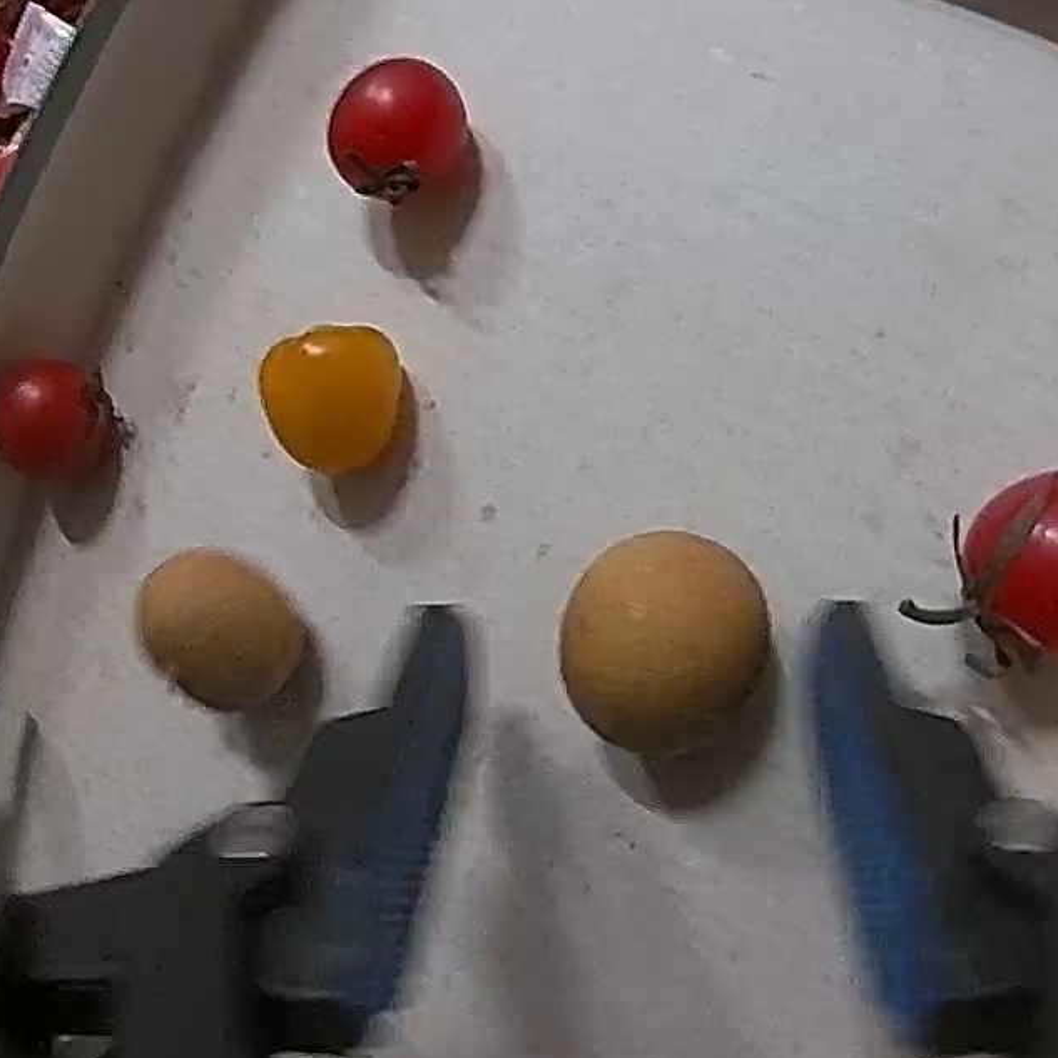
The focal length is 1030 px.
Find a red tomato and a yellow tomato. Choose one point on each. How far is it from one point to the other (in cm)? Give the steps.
Red tomato: pixel (395, 129), depth ≈ 14.2 cm
Yellow tomato: pixel (330, 386), depth ≈ 13.9 cm
Difference across the image ≈ 3.8 cm
Depth difference = 14.2 − 13.9 = 0.3 cm
Distance = √(difference across the image² + depth difference²) = √(3.8² + 0.3²) = 3.8 cm
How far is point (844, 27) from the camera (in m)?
0.142
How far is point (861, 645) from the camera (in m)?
0.109
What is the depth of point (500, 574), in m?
0.145
